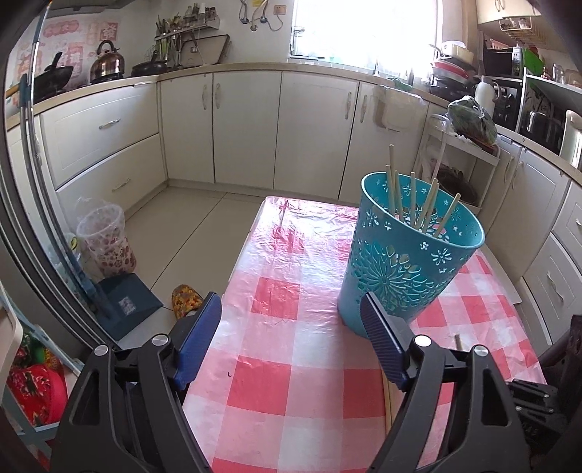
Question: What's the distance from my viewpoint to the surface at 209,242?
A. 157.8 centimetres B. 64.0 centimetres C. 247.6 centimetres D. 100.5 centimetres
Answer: D.

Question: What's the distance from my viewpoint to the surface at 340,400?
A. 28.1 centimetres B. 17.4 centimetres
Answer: B.

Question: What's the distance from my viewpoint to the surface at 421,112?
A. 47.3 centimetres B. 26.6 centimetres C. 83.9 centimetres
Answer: C.

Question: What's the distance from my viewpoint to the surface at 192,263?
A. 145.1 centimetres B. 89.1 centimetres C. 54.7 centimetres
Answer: B.

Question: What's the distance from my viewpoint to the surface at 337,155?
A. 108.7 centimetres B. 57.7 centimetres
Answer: A.

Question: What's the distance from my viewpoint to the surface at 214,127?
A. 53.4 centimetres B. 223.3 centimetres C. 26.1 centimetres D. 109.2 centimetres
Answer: D.

